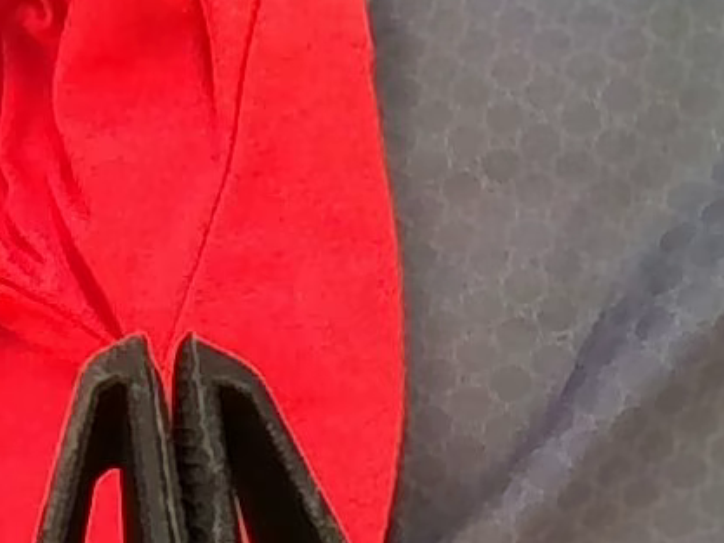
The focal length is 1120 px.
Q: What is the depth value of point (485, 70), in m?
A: 0.230 m.
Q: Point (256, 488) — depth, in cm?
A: 10.8 cm.
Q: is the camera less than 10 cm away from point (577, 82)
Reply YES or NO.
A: NO.
